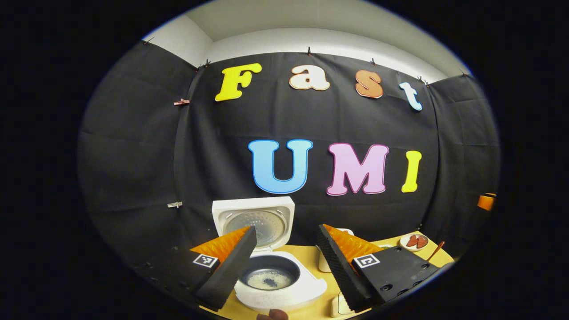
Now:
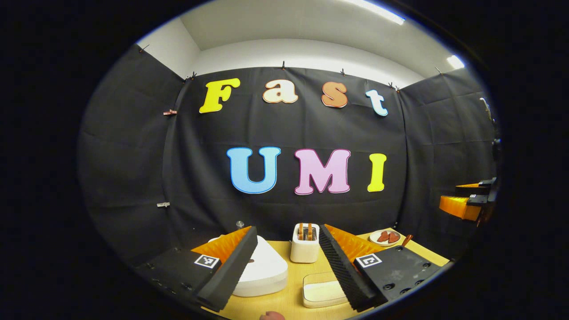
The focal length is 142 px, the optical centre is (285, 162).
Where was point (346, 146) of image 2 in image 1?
[384, 141]
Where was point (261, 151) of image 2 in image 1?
[289, 144]
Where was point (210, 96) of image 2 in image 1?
[227, 82]
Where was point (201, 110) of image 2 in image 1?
[217, 98]
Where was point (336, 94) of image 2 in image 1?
[370, 83]
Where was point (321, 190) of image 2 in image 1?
[355, 190]
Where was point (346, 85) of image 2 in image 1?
[379, 74]
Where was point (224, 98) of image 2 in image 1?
[244, 85]
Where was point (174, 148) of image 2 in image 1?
[186, 141]
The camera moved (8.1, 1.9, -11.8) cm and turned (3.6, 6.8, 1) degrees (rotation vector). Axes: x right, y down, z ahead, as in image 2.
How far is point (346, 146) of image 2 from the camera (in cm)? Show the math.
In image 1: (384, 141)
Lens distortion: too large to triangulate
Depth ≈ 83.0 cm
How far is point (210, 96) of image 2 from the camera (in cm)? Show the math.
In image 1: (227, 82)
Lens distortion: too large to triangulate
Depth ≈ 85.3 cm
